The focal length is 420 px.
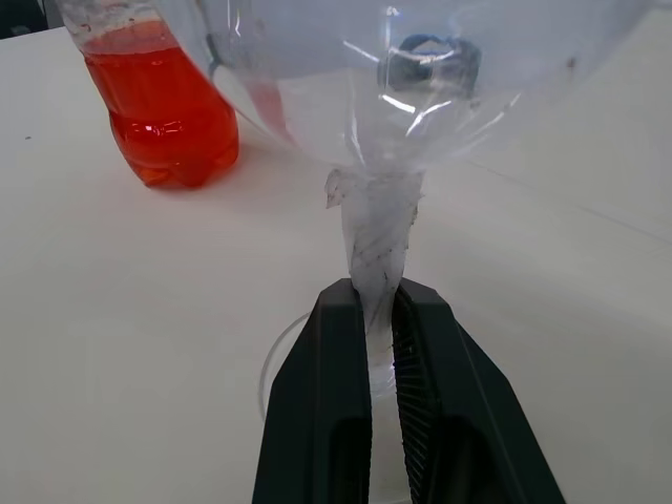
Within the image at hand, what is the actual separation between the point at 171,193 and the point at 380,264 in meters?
0.17

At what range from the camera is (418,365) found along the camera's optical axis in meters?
0.07

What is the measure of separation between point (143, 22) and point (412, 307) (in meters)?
0.17

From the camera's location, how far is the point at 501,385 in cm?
6.5

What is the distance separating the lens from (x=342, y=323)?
0.07 m

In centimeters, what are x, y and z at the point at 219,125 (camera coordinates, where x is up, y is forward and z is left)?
(6.5, 21.1, 5.6)

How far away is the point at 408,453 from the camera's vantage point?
7.4 cm

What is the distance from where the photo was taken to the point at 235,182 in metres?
0.23

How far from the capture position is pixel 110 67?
7.11 inches

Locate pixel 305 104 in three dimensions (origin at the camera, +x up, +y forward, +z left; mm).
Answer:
(33, 93, 6)

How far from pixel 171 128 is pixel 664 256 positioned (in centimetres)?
22.5

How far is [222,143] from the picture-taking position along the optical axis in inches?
8.56

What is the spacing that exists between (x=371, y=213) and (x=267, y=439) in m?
0.04

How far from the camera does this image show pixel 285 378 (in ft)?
0.21

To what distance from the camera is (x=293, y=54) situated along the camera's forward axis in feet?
0.30

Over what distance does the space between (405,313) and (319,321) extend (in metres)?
0.02

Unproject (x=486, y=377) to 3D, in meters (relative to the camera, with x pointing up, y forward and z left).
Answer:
(-0.020, 0.066, -0.025)

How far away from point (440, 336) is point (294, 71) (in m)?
0.07
